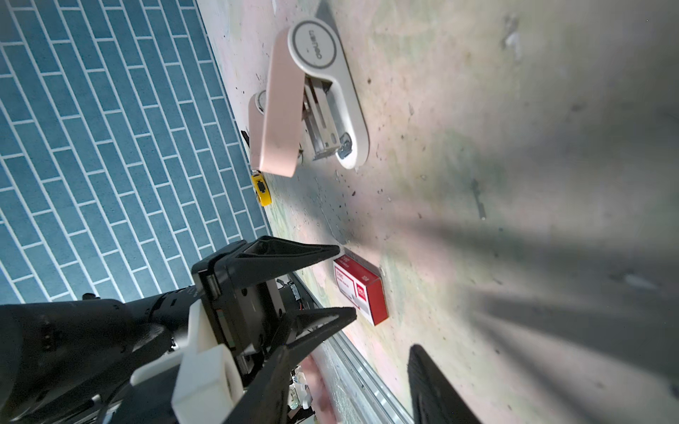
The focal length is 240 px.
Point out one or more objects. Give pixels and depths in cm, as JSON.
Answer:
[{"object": "stapler", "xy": [312, 99], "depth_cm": 11.6}]

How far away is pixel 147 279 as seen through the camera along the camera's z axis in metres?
0.662

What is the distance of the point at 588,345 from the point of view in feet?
0.201

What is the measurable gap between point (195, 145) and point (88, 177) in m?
0.247

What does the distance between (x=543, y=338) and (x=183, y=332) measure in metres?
0.196

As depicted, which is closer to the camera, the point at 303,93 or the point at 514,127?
the point at 514,127

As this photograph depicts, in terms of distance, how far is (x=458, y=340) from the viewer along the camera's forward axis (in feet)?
0.349

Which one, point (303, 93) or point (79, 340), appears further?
point (79, 340)

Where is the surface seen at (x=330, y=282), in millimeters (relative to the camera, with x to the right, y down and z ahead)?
(-17, 67, 279)

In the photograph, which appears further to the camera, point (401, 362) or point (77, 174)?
point (77, 174)

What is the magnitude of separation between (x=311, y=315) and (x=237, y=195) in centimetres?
63.5

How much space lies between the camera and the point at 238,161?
0.731m

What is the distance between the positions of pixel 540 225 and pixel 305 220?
257 millimetres

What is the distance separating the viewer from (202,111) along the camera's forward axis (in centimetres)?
68.2

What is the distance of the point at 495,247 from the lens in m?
0.076

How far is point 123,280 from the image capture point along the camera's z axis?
639 mm

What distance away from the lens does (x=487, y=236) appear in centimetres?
7.8

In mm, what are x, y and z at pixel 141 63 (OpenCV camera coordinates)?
(-526, -383, 617)
